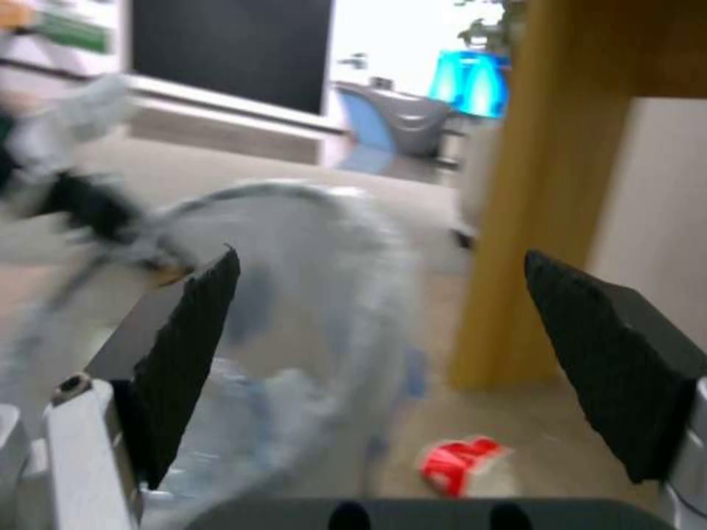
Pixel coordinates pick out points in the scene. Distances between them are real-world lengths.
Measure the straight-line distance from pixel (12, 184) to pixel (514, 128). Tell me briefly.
Around 29.1 in.
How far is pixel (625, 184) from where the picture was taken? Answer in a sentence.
Its depth is about 41.8 in.
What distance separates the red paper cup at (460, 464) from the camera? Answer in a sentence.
Its depth is about 22.2 in.
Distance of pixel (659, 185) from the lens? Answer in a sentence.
Its depth is about 38.9 in.
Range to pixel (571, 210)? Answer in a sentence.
It's roughly 33.7 in from the lens.
